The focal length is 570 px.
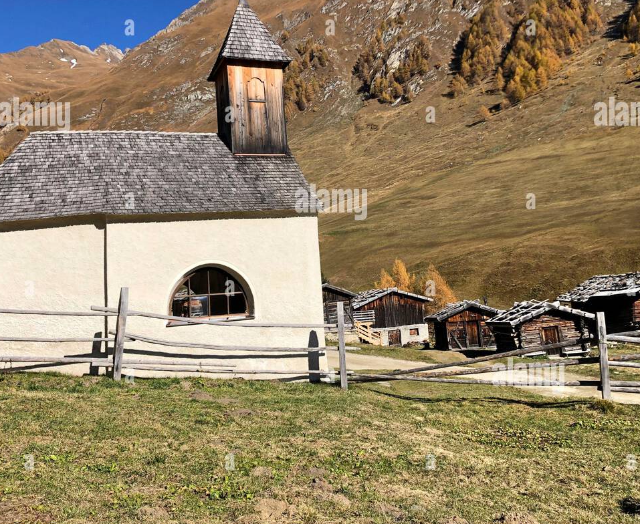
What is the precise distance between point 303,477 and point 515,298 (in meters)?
51.3

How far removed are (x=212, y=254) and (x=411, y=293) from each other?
3756 centimetres

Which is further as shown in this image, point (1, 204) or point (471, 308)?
point (471, 308)

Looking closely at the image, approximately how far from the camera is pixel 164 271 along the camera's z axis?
15.4 metres

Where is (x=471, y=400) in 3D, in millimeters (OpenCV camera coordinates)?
(3360, 3060, 12693)

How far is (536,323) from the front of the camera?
1451 inches

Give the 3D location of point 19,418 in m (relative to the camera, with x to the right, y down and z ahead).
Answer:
(-4.63, 2.41, 9.00)

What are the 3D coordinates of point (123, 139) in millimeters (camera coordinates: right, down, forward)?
(-6116, -3826, 17655)

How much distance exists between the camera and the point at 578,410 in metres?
11.2

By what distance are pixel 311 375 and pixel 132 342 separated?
479 centimetres

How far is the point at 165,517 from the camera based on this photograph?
573 cm

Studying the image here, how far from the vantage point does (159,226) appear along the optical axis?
15.5 meters

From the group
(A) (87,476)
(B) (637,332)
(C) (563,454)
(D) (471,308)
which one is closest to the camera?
(A) (87,476)

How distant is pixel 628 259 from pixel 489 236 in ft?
61.0

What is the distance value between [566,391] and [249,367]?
8.02 meters

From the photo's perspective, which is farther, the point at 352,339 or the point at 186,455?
the point at 352,339

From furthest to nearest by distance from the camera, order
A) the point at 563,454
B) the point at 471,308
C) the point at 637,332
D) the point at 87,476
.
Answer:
the point at 471,308
the point at 637,332
the point at 563,454
the point at 87,476

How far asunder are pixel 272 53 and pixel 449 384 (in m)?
12.1

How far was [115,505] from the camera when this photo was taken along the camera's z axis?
5939mm

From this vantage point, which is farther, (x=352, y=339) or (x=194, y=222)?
(x=352, y=339)

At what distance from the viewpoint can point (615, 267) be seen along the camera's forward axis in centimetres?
5414

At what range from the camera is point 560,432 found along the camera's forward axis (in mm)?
9768

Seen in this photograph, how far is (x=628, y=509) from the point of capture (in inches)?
255
